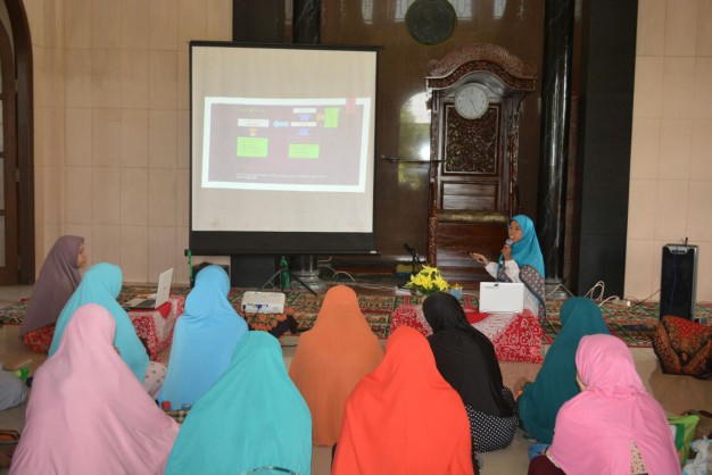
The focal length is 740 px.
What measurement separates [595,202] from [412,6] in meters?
3.27

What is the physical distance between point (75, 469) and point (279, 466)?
2.22ft

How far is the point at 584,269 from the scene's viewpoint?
280 inches

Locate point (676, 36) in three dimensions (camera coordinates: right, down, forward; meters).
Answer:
(3.06, -1.92, 7.06)

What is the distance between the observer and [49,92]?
7.39 m

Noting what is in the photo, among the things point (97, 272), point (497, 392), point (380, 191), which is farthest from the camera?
point (380, 191)

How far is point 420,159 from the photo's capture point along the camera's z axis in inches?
343

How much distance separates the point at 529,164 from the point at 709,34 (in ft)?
7.64

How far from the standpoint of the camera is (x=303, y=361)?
3.30 m

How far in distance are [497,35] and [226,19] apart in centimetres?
319

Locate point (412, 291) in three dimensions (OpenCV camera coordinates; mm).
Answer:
(532, 511, 6980)

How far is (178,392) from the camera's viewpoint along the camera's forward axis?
135 inches

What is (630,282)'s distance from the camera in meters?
7.22

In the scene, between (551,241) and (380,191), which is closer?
(551,241)

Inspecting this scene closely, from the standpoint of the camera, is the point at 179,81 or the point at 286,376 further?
the point at 179,81

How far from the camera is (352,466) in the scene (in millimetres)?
2279

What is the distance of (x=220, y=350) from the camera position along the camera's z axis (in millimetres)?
3484

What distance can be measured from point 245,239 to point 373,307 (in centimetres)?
135

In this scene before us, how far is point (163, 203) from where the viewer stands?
7.51 metres

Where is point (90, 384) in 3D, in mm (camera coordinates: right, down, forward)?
(-831, 461, 2311)

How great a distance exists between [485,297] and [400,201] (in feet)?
14.5

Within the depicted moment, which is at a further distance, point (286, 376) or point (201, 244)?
point (201, 244)

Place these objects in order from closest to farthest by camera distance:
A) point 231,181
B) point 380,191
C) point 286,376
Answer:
point 286,376, point 231,181, point 380,191
